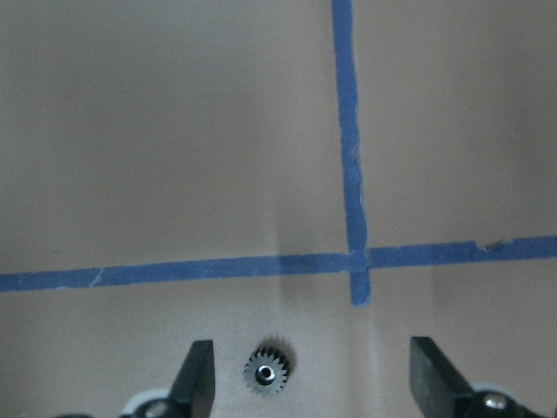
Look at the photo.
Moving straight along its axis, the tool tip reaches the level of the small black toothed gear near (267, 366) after 4 cm.
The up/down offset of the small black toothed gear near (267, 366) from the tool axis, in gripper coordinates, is 3 cm down.
